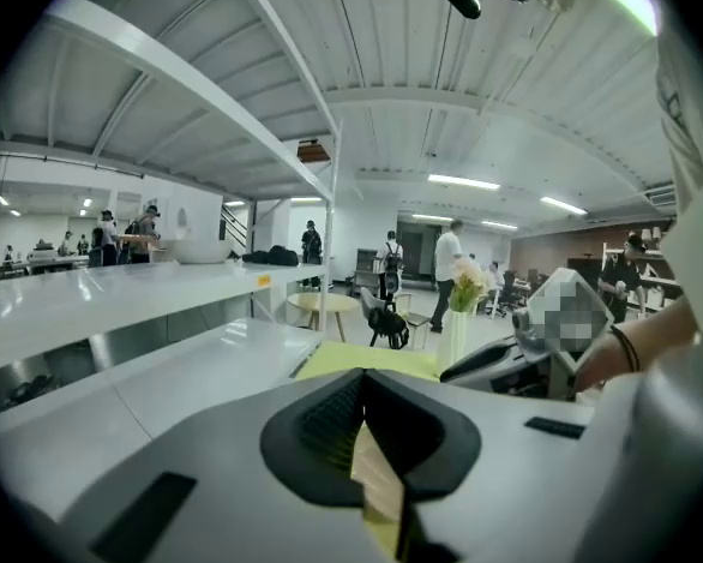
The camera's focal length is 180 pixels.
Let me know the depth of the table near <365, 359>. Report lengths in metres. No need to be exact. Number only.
0.6

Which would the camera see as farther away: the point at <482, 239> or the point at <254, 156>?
point at <482, 239>

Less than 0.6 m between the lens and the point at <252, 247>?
no

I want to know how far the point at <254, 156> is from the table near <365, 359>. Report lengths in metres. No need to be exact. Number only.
0.8

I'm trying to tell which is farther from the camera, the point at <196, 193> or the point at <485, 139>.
point at <196, 193>

